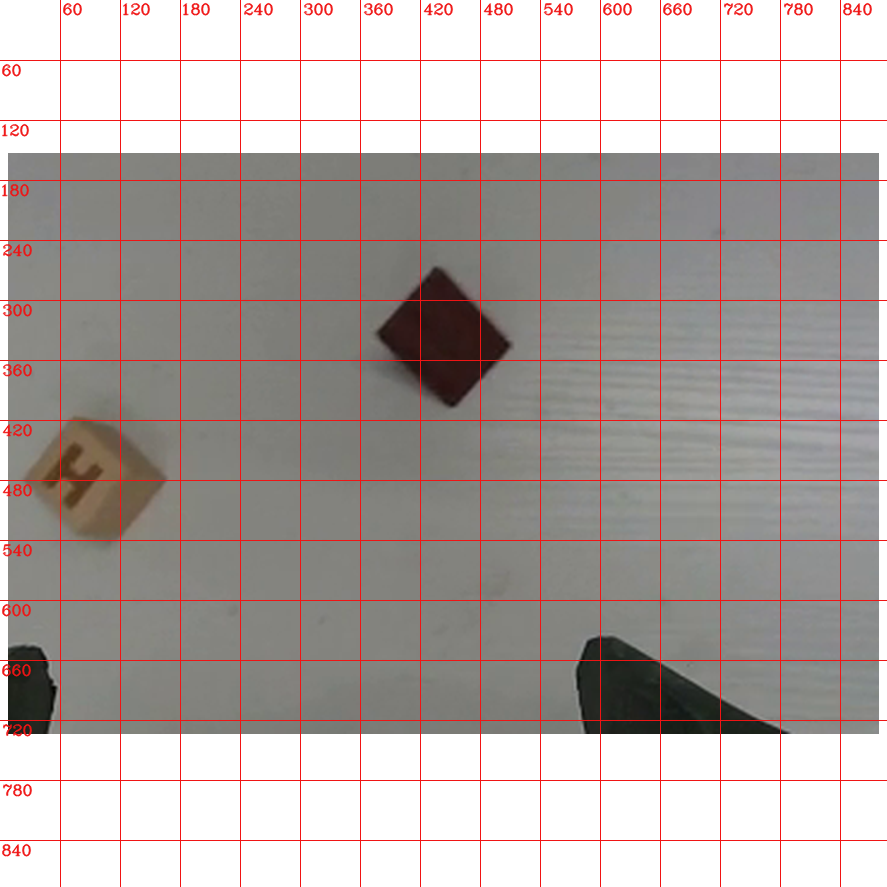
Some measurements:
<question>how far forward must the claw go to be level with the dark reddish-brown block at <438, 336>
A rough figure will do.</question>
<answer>16 cm</answer>
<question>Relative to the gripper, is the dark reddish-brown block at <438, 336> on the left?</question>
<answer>no</answer>
